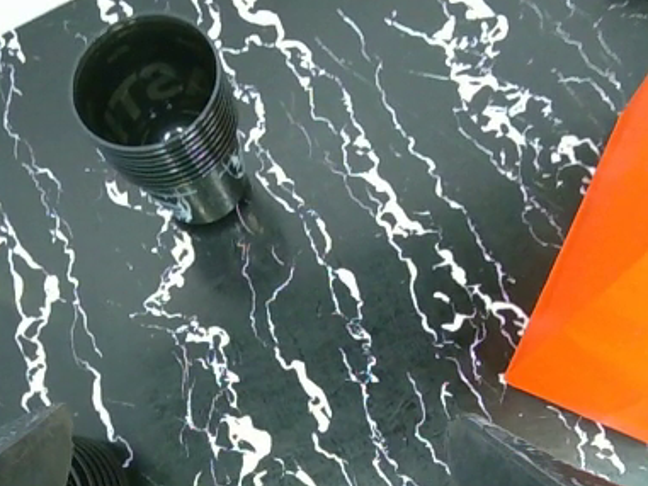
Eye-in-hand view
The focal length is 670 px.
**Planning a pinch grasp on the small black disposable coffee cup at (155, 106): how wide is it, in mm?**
~81 mm

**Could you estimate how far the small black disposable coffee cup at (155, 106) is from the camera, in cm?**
~44.4 cm

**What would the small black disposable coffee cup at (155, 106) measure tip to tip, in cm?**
~14.5 cm

